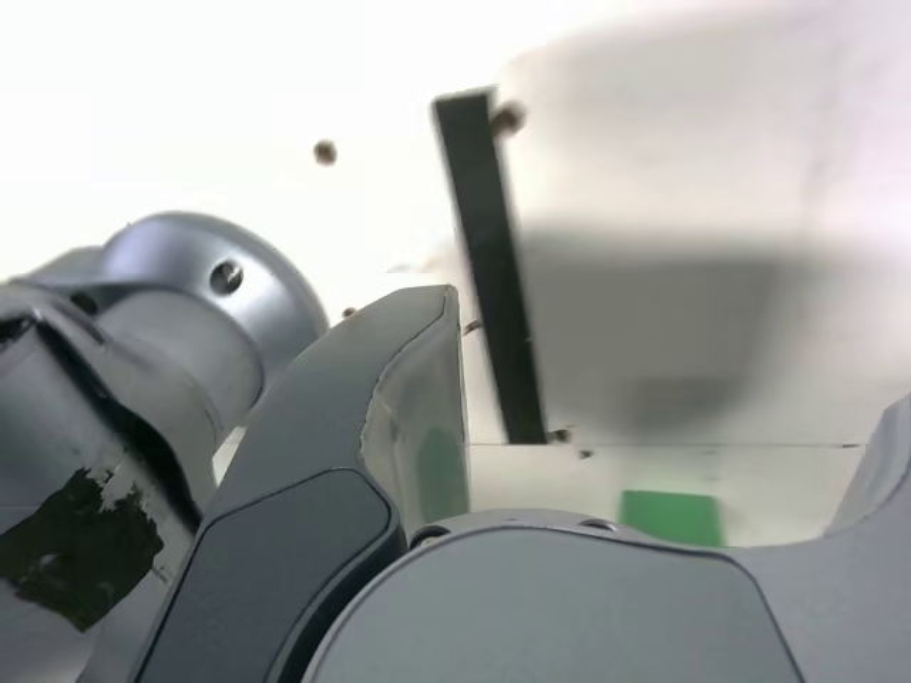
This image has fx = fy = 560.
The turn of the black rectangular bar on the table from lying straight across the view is 77 degrees.
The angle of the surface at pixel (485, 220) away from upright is 90 degrees.
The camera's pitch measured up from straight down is 37 degrees.
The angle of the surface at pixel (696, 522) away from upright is 2 degrees.
